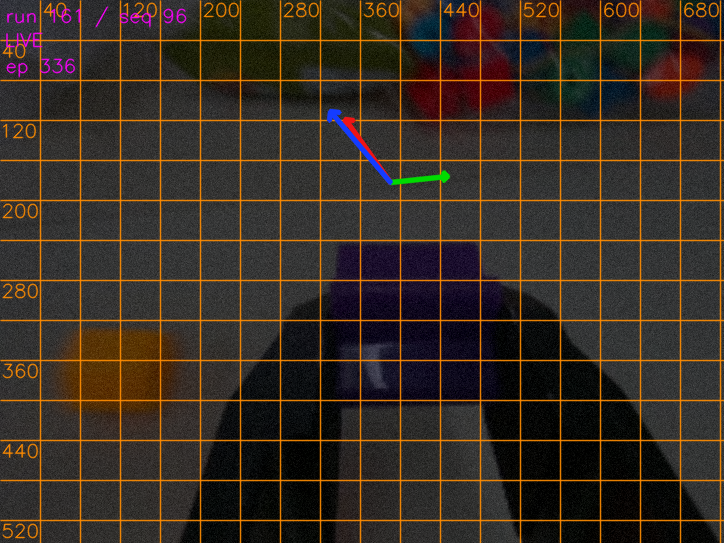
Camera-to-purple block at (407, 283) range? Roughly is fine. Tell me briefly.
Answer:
0.08 metres from the camera.
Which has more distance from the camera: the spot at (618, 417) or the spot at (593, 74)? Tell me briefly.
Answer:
The spot at (593, 74) is further.
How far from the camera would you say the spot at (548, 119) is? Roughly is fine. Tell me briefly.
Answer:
Estimated at 0.34 metres.
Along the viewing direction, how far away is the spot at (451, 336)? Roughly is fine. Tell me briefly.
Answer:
Its depth is about 0.08 metres.
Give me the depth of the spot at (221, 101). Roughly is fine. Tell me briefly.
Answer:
Close to 0.34 metres.
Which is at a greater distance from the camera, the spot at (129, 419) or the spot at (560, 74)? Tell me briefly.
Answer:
The spot at (560, 74), I'd say.
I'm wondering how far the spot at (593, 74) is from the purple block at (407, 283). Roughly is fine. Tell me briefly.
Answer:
I get 0.33 metres.
